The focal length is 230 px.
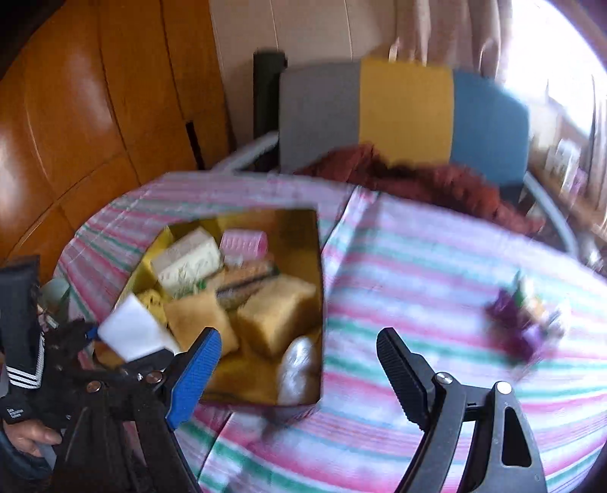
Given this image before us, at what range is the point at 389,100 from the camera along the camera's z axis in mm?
684

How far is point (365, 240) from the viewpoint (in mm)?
356

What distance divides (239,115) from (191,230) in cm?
126.1

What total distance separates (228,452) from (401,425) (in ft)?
0.549

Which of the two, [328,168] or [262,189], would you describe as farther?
[328,168]

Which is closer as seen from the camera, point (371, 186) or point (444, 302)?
point (444, 302)

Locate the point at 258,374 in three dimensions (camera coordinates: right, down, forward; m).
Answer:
(-0.042, 0.115, 0.222)

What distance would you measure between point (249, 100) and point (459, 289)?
4.785 ft

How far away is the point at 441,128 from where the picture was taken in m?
0.650

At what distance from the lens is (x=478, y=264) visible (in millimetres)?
295

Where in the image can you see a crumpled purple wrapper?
[520,322]

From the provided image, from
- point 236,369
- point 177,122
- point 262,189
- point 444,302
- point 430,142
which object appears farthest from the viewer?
point 177,122

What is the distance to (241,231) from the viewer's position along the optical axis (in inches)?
14.86

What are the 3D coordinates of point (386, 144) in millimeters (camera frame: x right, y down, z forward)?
(351, -478, 793)

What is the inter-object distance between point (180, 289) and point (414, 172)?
557mm

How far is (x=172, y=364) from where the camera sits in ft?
0.266

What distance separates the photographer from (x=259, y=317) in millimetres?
206

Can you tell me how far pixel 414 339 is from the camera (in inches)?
9.06
